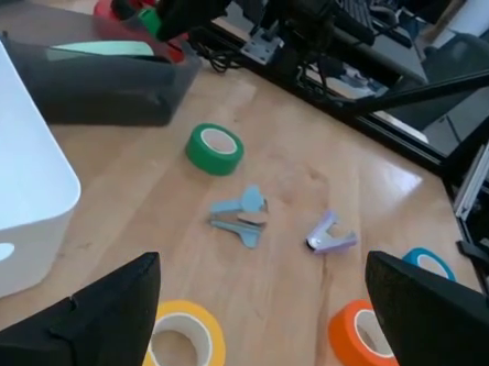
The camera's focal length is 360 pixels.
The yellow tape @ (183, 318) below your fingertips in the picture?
yes

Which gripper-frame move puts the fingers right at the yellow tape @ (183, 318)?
left by 0.04 metres, down by 0.10 metres, forward by 0.10 metres

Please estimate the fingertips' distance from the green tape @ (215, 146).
0.29 metres

